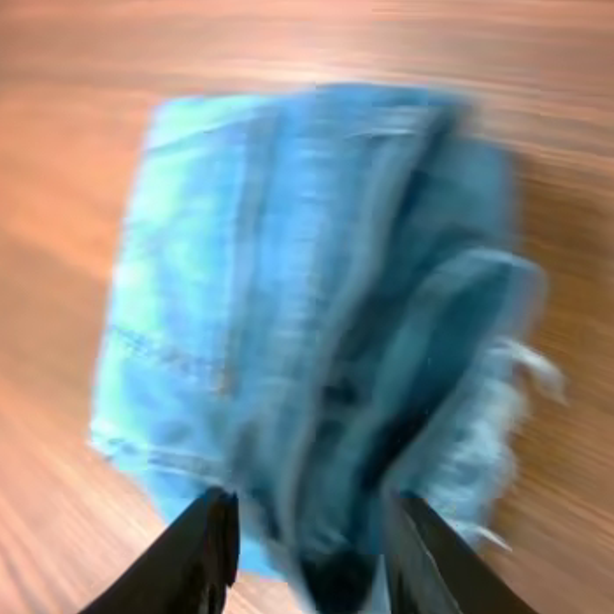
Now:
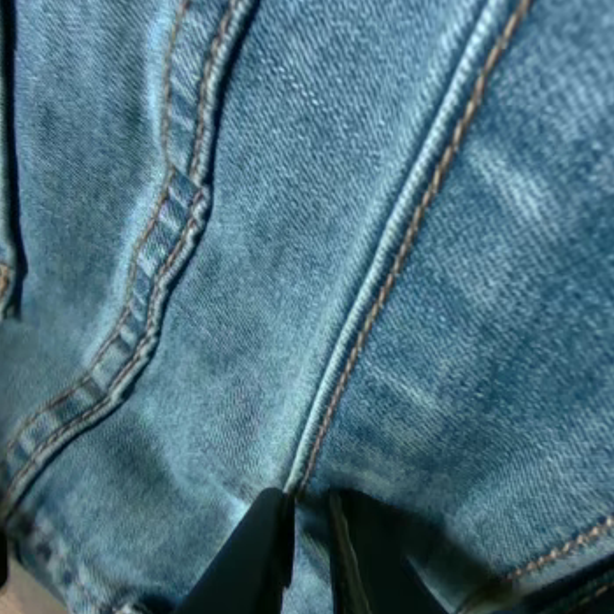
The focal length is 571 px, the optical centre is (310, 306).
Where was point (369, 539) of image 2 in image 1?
on the gripper
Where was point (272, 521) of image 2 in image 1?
on the gripper
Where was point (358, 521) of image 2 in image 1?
on the gripper
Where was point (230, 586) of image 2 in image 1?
on the gripper
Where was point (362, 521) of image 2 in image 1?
on the gripper
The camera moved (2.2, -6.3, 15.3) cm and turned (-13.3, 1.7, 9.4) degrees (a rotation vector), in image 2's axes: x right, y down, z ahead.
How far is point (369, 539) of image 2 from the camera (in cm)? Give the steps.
Same point in image 1: it moves with the camera, so can't triangulate
Depth by eye: about 7.2 cm
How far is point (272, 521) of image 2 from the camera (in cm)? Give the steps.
Same point in image 1: it moves with the camera, so can't triangulate
Depth by eye: about 7.8 cm
